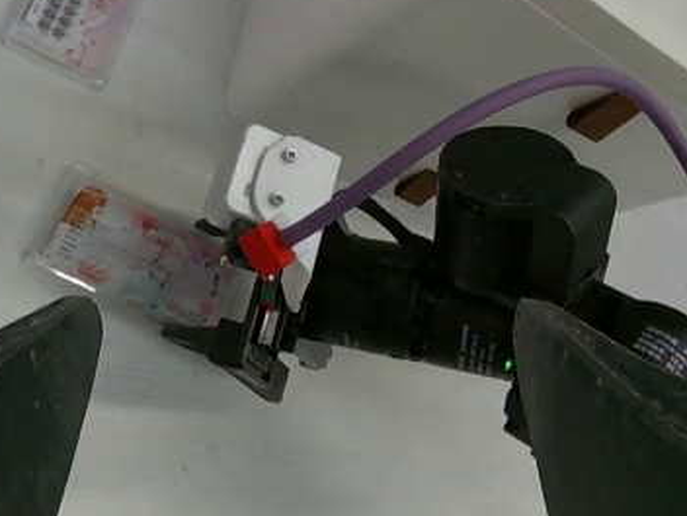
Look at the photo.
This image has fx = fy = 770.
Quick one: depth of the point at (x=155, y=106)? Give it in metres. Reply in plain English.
Seen from the camera, the point at (x=155, y=106) lies at a depth of 0.474 m.
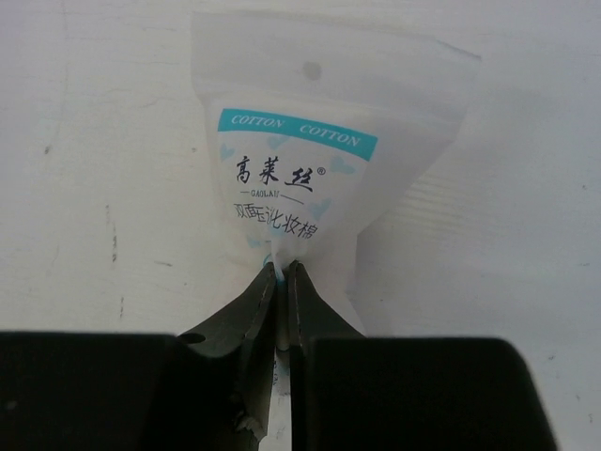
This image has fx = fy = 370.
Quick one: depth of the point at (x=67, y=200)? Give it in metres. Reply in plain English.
Seen from the camera, the point at (x=67, y=200) lies at a depth of 0.212 m.
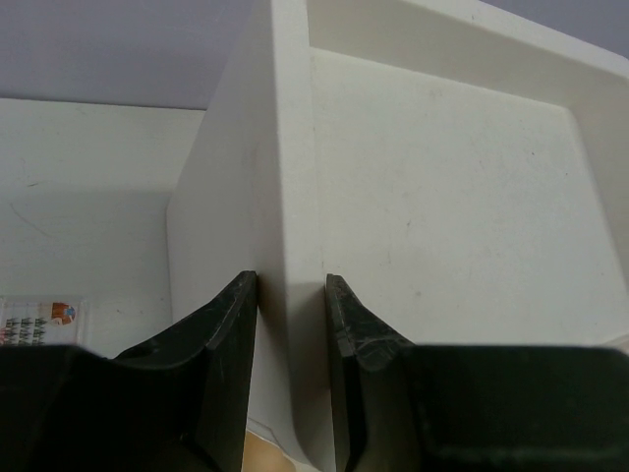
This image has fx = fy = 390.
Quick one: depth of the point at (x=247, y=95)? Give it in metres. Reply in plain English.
Seen from the camera, the point at (x=247, y=95) lies at a depth of 0.156 m.
